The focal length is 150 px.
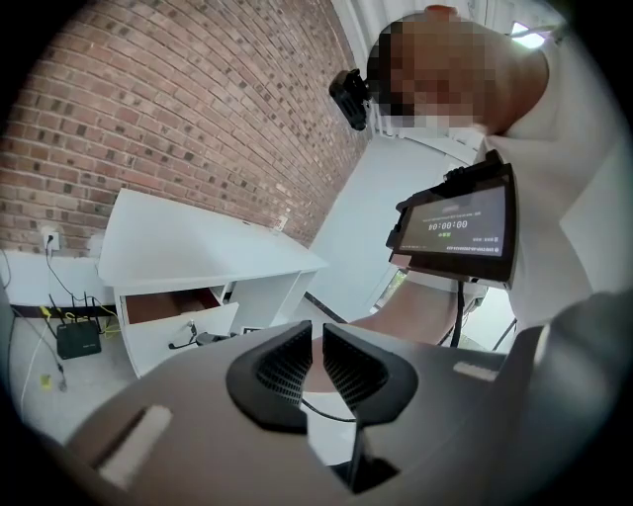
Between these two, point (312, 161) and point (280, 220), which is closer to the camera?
point (280, 220)

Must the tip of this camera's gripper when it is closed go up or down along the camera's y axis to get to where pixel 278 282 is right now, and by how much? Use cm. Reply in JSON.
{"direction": "down", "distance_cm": 16.3}

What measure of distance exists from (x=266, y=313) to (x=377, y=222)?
1.676 meters

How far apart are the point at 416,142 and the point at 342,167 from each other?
126.0 centimetres

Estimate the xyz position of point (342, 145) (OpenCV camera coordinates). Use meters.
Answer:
(0.284, -1.197, 1.488)

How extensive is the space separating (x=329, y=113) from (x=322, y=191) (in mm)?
831

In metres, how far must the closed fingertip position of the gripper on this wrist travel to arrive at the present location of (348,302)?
2.025

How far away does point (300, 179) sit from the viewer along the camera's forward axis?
1.291 metres

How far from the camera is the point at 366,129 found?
5.474ft

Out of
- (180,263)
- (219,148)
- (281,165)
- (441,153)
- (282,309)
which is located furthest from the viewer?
(441,153)

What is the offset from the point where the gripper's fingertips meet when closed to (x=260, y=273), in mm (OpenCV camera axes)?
(-215, 30, 410)

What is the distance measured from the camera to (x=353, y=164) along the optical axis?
1.917 metres

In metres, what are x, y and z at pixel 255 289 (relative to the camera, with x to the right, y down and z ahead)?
(-0.474, 0.296, 1.076)

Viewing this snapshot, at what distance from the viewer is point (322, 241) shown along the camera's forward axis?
2.143 meters

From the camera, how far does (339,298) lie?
6.615 ft

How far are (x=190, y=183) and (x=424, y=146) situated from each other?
8.877 ft

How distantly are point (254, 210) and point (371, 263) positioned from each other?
4.994 ft

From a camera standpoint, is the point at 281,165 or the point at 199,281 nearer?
the point at 199,281

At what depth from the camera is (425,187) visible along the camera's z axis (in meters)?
1.658

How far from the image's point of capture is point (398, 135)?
1582mm

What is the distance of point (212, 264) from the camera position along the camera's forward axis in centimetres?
38.6

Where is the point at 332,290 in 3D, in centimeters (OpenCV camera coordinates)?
(21.3, 55.8, 205.6)

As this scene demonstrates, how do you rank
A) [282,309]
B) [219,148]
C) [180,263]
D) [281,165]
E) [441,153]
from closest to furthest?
[180,263], [219,148], [281,165], [282,309], [441,153]

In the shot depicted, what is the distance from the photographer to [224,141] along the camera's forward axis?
63.1 centimetres

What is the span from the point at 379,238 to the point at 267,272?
1.670 meters

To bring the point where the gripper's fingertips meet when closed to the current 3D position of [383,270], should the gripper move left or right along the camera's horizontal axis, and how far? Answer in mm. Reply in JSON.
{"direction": "right", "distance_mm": 846}
